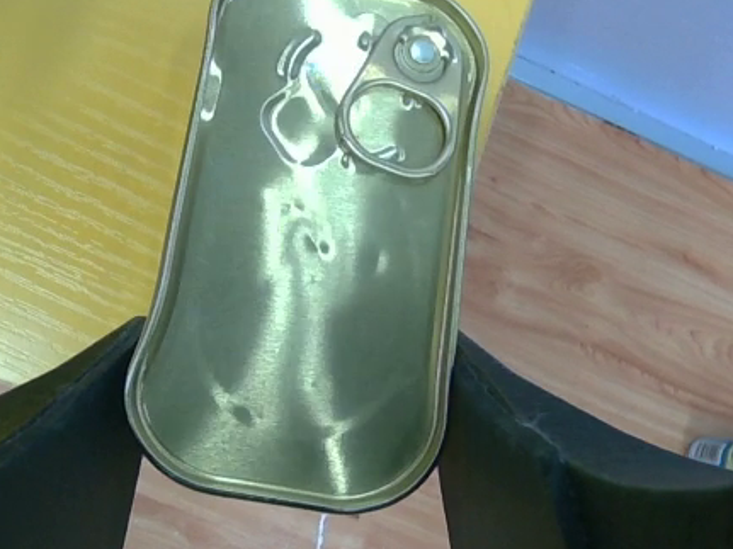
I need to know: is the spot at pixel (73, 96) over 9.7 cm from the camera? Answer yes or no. yes
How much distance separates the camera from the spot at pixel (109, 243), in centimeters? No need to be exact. 16 cm
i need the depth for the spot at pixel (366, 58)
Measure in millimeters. 139 mm
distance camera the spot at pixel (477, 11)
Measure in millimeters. 191 mm
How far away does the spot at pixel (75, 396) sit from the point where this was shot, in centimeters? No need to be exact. 10 cm
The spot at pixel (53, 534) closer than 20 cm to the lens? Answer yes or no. yes
